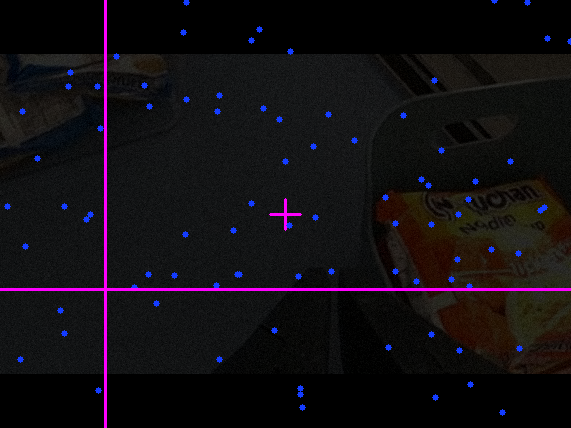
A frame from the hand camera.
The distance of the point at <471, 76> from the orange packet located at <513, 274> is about 173 cm.
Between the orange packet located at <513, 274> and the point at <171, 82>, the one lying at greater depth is the point at <171, 82>.
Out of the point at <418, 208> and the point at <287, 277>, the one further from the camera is the point at <287, 277>.
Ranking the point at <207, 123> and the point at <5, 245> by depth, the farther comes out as the point at <207, 123>.
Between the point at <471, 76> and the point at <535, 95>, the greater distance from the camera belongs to the point at <471, 76>.
